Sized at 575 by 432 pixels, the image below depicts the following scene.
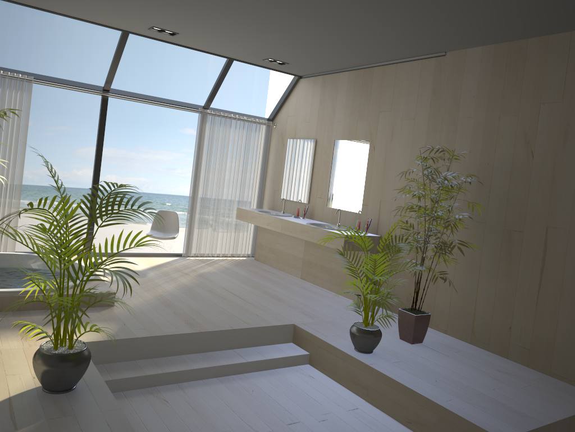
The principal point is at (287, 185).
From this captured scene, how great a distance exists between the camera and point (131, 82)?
16.3 metres

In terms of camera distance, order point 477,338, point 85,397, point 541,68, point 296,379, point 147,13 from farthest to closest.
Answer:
point 147,13 → point 477,338 → point 541,68 → point 296,379 → point 85,397

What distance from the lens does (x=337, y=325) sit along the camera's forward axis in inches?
181

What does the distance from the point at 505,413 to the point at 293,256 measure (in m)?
3.80

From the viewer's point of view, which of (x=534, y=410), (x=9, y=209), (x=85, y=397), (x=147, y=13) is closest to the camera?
(x=85, y=397)

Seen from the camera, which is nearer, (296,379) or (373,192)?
(296,379)

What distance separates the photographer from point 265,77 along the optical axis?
57.9 ft

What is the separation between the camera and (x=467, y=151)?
4735 millimetres

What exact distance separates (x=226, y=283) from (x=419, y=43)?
3335mm

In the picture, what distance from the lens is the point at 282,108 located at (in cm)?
747

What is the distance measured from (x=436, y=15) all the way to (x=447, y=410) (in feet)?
9.63

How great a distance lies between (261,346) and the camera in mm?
4324

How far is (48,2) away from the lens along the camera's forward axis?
497cm

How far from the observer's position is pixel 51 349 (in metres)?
2.71

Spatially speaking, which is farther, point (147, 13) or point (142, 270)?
point (142, 270)

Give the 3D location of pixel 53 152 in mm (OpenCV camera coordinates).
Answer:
(-7244, -1050, 15396)

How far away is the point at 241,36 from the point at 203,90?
1208 centimetres

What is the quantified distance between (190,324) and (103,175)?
1315 centimetres

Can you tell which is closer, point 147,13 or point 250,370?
point 250,370

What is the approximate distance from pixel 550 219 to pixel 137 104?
1456 cm

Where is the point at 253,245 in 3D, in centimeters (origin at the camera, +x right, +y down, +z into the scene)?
(-52, 91, 759)

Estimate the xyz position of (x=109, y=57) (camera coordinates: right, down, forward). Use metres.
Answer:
(-5.72, -4.13, 15.95)

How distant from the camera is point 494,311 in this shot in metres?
4.36
